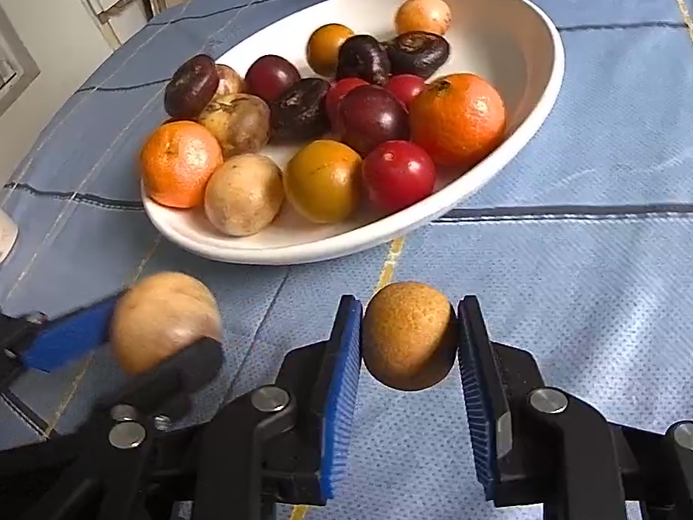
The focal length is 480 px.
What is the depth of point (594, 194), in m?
0.205
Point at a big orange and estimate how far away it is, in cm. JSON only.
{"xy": [458, 119], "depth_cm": 20.2}
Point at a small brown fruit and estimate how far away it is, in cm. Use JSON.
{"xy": [408, 335], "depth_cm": 11.1}
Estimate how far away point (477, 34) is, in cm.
30.5
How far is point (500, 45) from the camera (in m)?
0.286
